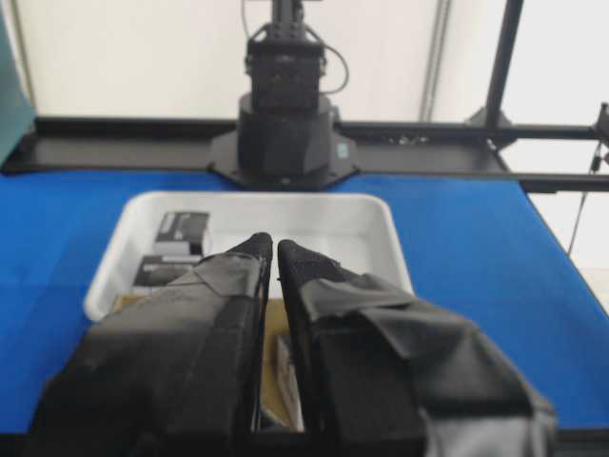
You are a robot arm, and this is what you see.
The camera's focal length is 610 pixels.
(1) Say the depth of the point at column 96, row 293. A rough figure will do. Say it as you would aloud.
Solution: Fifty-one centimetres.
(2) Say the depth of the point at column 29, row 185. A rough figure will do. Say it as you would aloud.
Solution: Seventy-three centimetres.
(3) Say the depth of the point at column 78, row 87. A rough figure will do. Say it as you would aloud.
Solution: One hundred thirty-eight centimetres.
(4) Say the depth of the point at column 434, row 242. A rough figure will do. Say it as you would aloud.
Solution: Sixty-four centimetres.
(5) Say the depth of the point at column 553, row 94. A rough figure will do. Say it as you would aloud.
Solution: One hundred thirty-five centimetres.
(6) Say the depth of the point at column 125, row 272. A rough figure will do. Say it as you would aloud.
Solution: Fifty-six centimetres.
